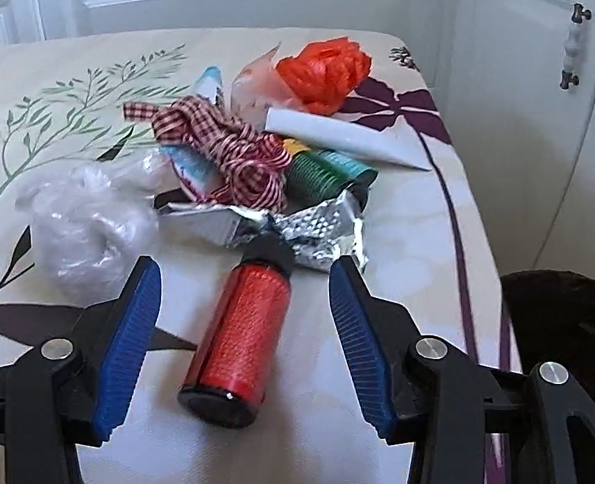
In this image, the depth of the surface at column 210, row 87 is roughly 24.9 centimetres.
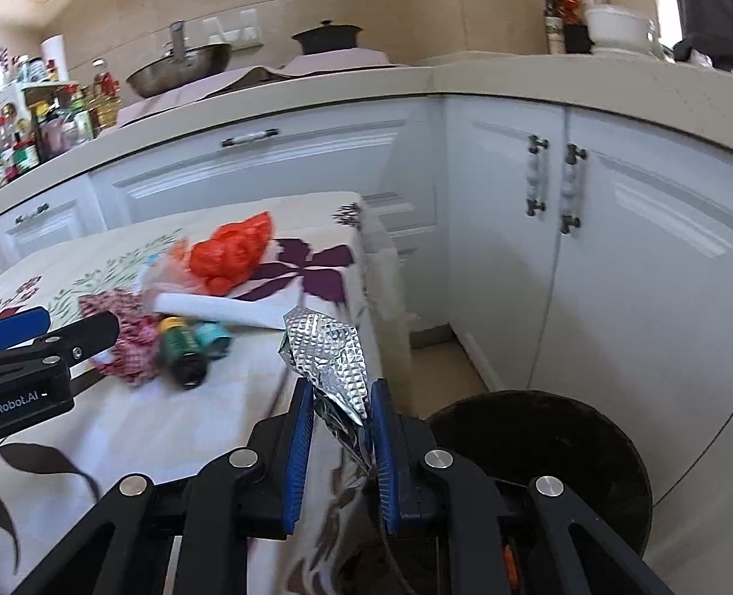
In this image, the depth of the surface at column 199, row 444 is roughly 15.2 centimetres.
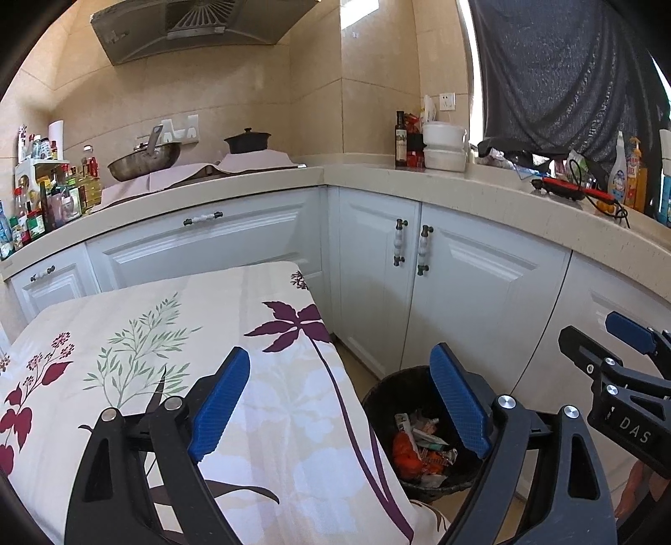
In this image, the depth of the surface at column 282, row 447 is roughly 17.9 centimetres.
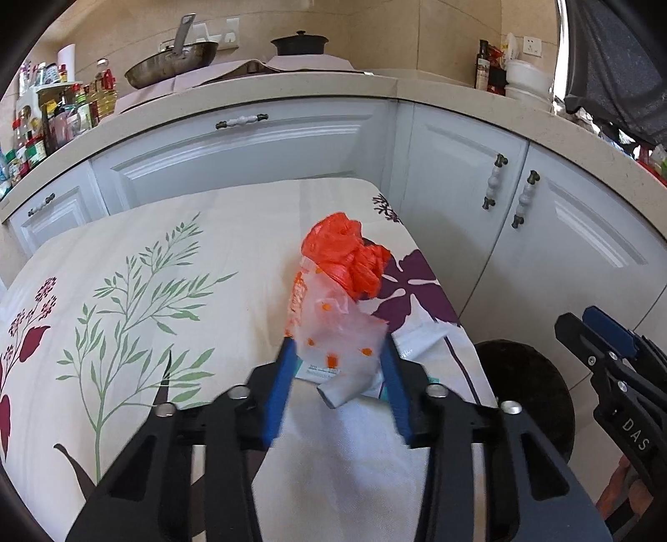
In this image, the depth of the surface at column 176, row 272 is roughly 20.9 centimetres.
